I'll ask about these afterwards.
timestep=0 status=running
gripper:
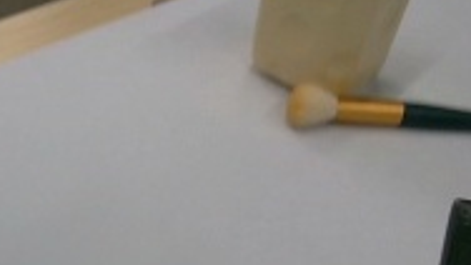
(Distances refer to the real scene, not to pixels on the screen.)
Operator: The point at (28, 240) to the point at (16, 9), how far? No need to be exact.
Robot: Approximately 61 inches.
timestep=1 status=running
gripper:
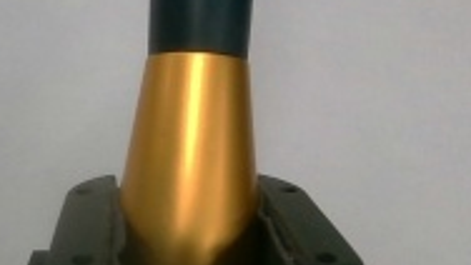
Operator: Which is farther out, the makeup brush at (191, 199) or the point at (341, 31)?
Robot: The more distant is the point at (341, 31).
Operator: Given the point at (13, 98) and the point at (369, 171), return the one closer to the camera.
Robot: The point at (13, 98) sits closer.
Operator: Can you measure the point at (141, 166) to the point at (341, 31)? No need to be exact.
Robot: Just about 7 inches.
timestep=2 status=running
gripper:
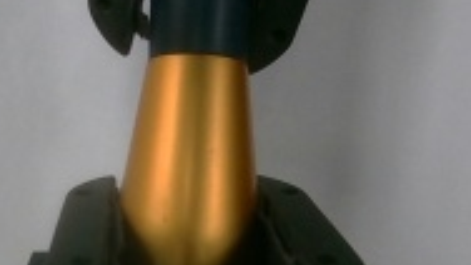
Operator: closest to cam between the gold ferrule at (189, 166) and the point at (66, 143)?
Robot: Should be the gold ferrule at (189, 166).
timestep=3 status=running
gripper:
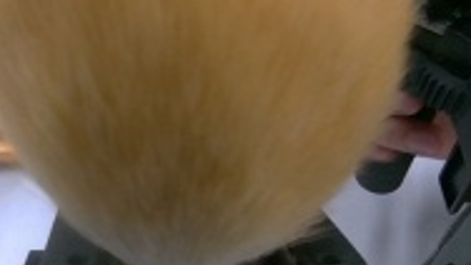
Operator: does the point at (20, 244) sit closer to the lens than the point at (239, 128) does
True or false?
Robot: False
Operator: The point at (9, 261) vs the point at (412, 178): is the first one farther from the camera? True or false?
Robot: False
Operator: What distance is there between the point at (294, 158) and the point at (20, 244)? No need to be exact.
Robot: 9 inches or so.
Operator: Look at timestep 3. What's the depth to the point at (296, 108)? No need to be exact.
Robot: It's 2 inches away.
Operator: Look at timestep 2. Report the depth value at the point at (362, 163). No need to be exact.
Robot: Roughly 7 inches from the viewpoint.
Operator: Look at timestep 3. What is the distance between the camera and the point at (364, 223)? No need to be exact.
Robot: Maybe 14 inches.
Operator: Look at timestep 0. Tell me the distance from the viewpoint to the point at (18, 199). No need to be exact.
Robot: It's about 11 inches away.
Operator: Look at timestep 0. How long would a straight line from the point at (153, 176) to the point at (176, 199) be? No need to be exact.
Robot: About 1 inch apart.
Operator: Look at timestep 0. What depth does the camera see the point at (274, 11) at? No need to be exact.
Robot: The camera is 16 inches from the point at (274, 11).
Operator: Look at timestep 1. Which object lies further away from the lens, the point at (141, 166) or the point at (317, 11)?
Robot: The point at (317, 11) is the farther one.
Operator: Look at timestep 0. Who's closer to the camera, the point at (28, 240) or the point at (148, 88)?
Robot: The nearer one is the point at (28, 240).
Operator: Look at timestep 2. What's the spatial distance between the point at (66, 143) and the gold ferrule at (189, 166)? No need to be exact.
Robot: I get 3 inches.
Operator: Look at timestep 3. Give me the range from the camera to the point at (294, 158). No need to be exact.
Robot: Looks like 2 inches.
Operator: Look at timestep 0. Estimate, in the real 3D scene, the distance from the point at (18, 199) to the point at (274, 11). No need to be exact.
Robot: Straight line: 8 inches.
